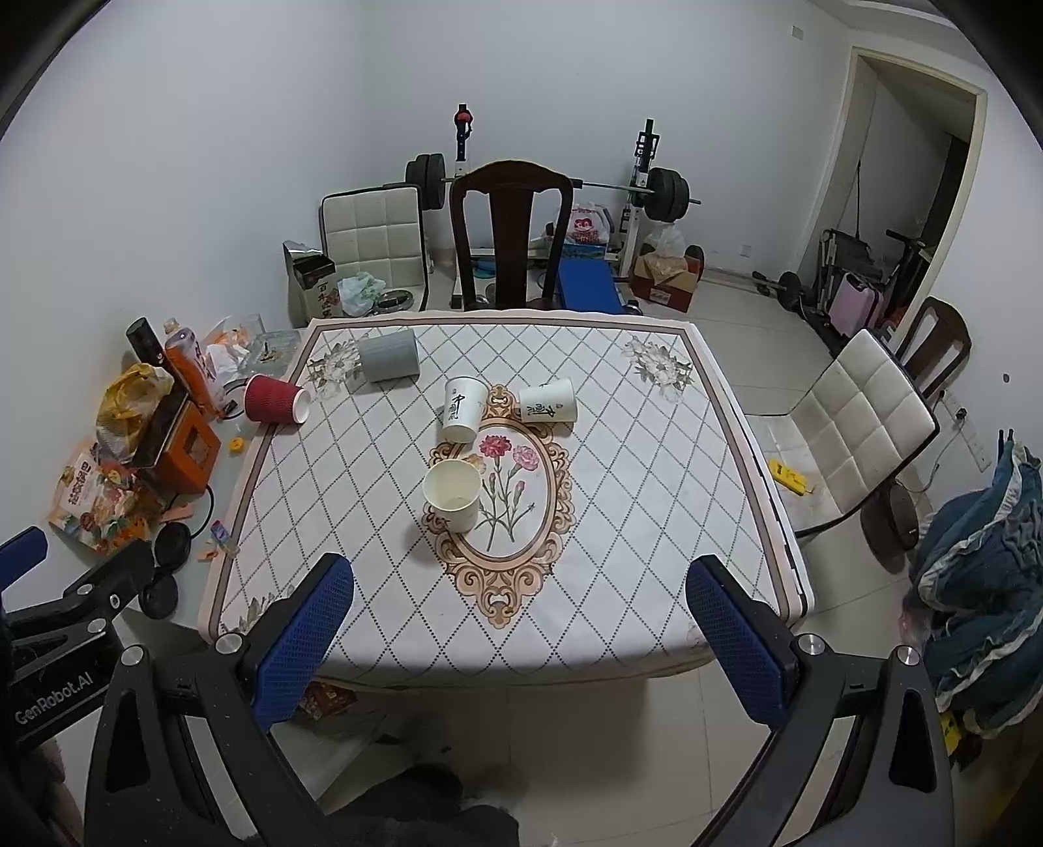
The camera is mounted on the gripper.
(1) Any idea how wide the white paper cup at (x=465, y=392) is in cm?
Solution: About 6.1 cm across.
(2) Longest visible extent of the white paper cup at (x=465, y=392) in cm?
Solution: Probably 10.6 cm.
(3) Which of these is closer to the viewer: the grey cup at (x=385, y=357) or the plain white cup at (x=450, y=487)?
Solution: Closer: the plain white cup
(4) Tell me the distance from the viewpoint to the white paper cup at (x=465, y=392). (Unit: cm)
Solution: Roughly 62.3 cm from the viewpoint.
(5) Roughly how far is the white paper cup at (x=465, y=392) from the plain white cup at (x=450, y=487) in the actual scene in cm?
Solution: About 17.4 cm, straight-line.
